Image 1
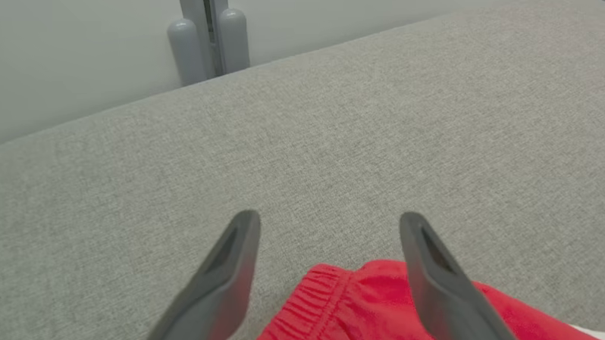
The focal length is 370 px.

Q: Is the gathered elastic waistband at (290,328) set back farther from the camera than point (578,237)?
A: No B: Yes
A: A
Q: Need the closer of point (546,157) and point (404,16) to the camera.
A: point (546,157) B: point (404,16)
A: A
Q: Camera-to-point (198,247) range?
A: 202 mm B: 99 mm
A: A
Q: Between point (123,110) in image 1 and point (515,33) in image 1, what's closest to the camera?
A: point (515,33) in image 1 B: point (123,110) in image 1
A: B
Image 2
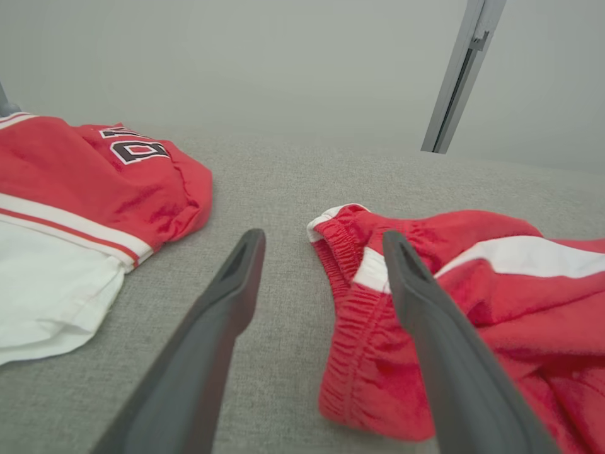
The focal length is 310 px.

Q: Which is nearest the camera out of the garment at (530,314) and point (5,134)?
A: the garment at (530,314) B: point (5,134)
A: A
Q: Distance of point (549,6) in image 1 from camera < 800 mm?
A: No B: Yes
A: B
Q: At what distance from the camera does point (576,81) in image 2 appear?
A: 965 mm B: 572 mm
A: B
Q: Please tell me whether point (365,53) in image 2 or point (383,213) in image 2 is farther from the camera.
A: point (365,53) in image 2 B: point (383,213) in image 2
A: A
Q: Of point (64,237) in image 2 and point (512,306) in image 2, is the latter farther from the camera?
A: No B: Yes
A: A
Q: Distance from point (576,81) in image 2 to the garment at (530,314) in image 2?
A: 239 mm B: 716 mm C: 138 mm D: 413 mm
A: B
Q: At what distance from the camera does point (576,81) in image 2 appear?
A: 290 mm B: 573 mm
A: B
